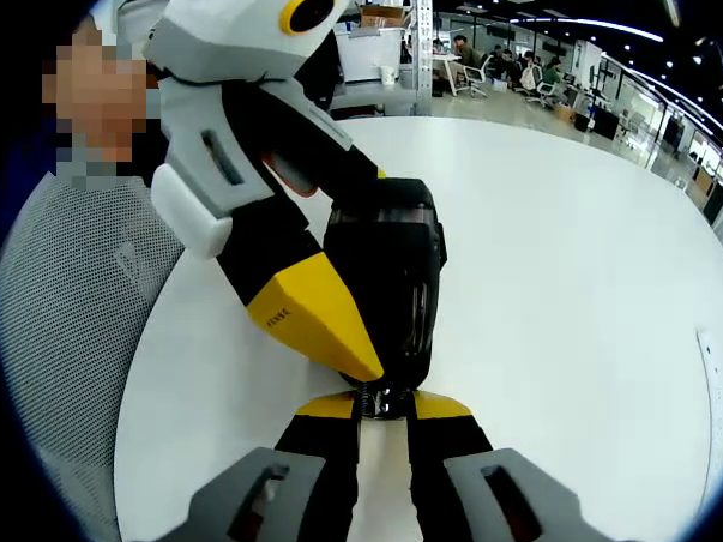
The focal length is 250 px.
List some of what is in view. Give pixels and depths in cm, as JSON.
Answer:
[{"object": "case", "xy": [391, 268], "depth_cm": 8.3}, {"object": "blade", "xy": [385, 393], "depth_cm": 10.6}]

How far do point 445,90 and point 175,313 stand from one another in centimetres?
499.7

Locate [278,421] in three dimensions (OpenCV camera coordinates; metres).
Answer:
(-0.048, 0.084, 0.120)

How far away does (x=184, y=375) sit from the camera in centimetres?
14.0

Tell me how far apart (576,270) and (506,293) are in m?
0.08

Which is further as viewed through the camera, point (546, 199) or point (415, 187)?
point (546, 199)

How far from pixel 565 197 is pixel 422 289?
269 mm

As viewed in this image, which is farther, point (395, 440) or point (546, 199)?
point (546, 199)

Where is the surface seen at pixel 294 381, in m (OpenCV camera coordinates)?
(-0.040, 0.064, 0.135)

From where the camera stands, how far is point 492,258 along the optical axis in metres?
0.17

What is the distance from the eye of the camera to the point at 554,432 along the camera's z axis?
0.09 meters

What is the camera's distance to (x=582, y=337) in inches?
4.79

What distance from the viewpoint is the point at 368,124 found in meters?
0.38

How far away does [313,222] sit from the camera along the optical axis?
0.734 ft

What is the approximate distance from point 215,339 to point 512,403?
19.7cm

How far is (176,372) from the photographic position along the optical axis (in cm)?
14.2

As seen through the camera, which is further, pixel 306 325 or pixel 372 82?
pixel 372 82

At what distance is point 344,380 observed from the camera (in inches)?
5.22
